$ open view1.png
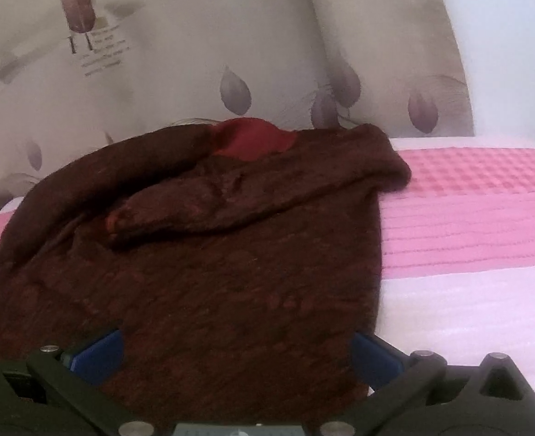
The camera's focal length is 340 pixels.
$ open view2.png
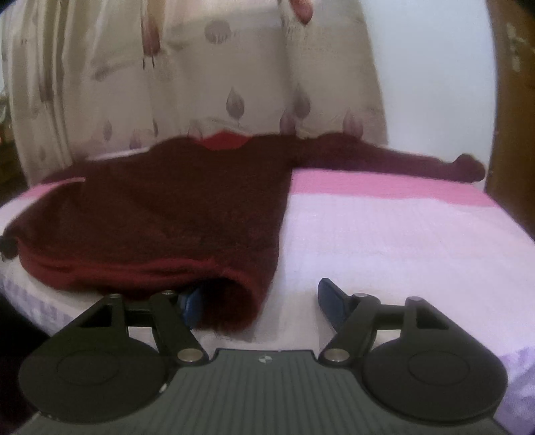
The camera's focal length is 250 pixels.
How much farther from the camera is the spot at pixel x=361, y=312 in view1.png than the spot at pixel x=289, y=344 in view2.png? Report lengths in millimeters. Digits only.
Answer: 90
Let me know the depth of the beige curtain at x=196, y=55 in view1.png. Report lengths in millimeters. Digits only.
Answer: 550
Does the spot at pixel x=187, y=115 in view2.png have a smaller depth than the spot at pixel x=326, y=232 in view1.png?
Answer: No.
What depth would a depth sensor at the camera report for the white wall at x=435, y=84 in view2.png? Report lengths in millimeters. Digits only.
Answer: 465
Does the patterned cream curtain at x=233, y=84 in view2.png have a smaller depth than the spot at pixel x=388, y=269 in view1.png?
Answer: No.
